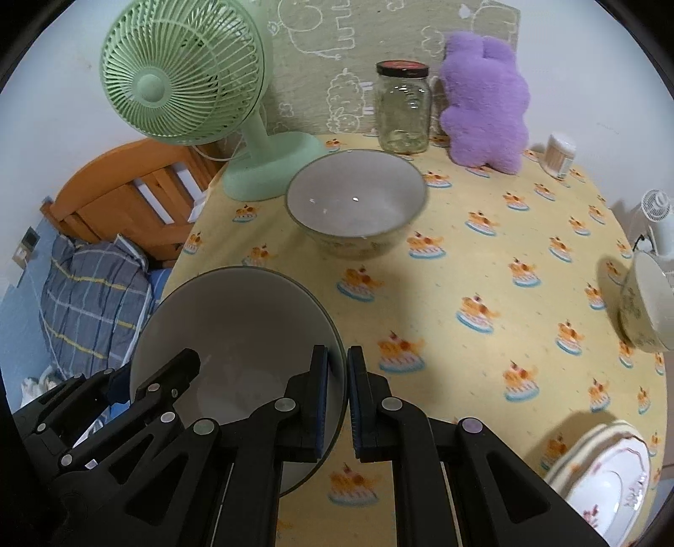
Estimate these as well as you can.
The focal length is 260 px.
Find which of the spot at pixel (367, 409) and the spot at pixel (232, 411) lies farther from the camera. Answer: The spot at pixel (232, 411) is farther.
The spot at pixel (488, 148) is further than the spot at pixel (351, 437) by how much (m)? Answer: About 0.097 m.
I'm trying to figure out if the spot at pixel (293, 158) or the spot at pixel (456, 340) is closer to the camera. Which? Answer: The spot at pixel (456, 340) is closer to the camera.
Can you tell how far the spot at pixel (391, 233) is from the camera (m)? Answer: Close to 0.189 m.
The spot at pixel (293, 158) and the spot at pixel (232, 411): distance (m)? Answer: Best guess: 0.335 m.
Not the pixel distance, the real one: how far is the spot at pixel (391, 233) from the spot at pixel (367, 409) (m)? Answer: 0.141 m or so.
